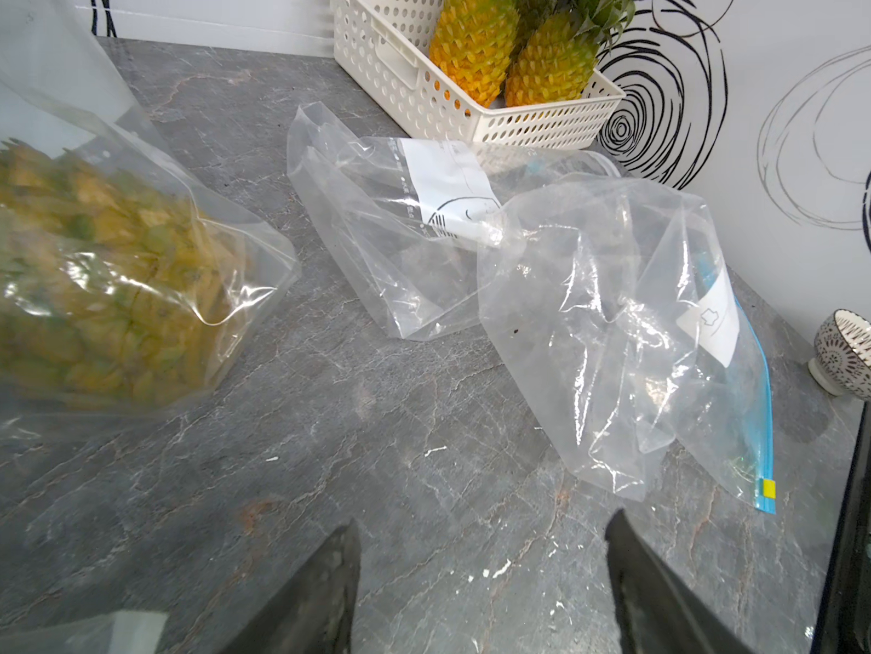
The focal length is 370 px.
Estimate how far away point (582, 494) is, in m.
0.26
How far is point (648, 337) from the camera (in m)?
0.22
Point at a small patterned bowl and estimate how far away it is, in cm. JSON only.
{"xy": [858, 364], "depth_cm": 39.4}
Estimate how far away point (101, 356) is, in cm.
13.4
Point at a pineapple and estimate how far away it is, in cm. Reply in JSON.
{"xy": [551, 72], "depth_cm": 46.5}
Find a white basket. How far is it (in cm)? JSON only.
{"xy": [383, 35], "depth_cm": 37.0}
